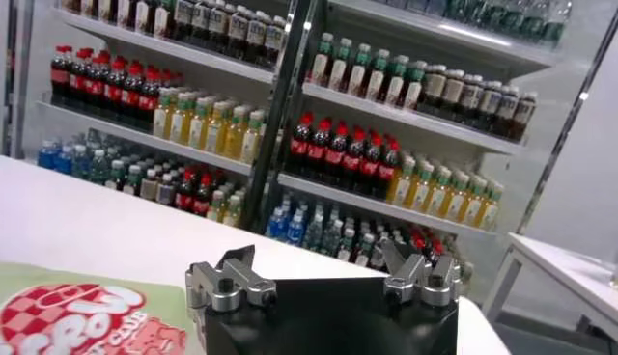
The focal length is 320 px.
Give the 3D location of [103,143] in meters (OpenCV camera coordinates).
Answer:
(-0.935, -0.171, 1.422)

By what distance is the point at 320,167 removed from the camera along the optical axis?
127.4 centimetres

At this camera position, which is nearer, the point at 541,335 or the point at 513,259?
the point at 513,259

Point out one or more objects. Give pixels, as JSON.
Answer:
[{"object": "shirt", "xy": [88, 314]}]

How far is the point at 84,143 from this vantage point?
4.646ft

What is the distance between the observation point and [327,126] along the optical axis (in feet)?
4.132

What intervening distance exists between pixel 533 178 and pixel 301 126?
87.4 cm

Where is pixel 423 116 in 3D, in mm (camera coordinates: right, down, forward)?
(421, -247, 1212)

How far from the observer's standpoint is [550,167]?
1105 millimetres

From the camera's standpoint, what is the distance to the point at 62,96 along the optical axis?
1.273m

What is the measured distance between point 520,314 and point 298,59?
2.020 m

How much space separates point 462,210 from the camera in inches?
49.59

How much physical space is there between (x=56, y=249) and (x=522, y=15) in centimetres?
147.2

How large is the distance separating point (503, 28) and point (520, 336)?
1.769 m

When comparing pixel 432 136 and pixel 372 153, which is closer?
pixel 372 153

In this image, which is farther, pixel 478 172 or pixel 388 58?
pixel 478 172

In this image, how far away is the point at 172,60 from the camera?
146.6 cm

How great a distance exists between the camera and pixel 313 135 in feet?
4.153
